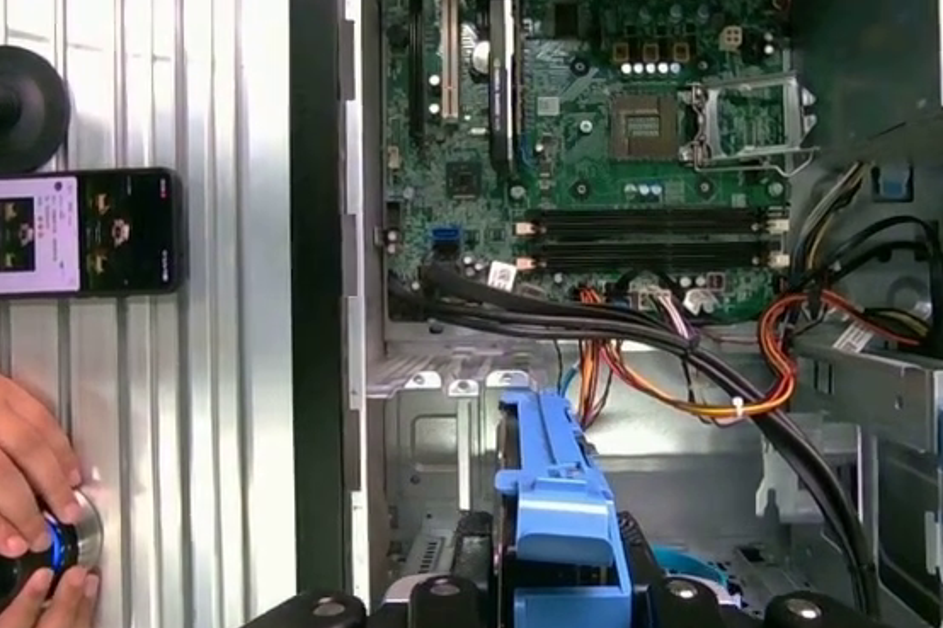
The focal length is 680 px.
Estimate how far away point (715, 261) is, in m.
0.41
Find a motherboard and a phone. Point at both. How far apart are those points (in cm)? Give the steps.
Motherboard: pixel (591, 89), depth ≈ 41.1 cm
Phone: pixel (92, 234), depth ≈ 42.1 cm
Gap in the image plane ≈ 32.5 cm
Depth gap = 42.1 - 41.1 = 1.0 cm
Total distance = √(gap in the image plane² + depth gap²) = √(32.5² + 1.0²) = 32.5 cm
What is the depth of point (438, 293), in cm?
36.2
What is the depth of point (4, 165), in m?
0.43
